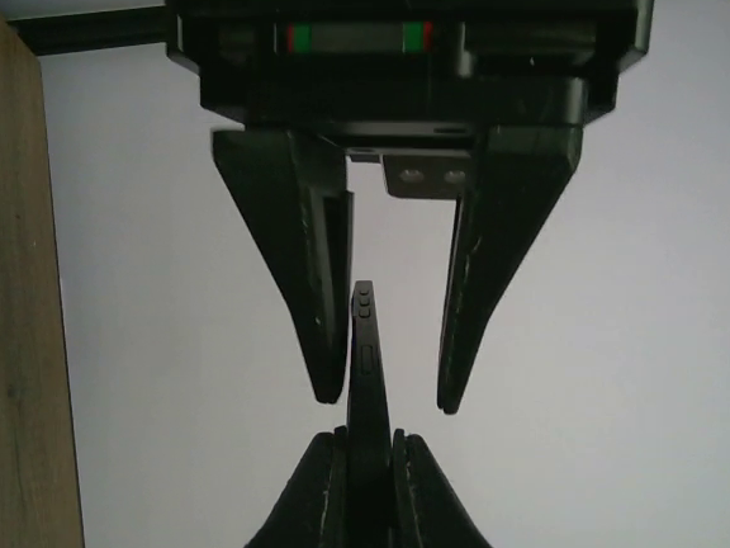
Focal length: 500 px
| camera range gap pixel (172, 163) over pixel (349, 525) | 52.3 cm |
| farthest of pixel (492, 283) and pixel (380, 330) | pixel (380, 330) |
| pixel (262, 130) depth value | 10.6 cm |
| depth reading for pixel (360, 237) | 59.0 cm |
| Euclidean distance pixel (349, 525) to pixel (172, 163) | 59.5 cm |
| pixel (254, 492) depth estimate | 52.4 cm |
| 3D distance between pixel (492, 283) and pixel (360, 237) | 48.0 cm |
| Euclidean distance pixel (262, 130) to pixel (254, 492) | 50.5 cm |
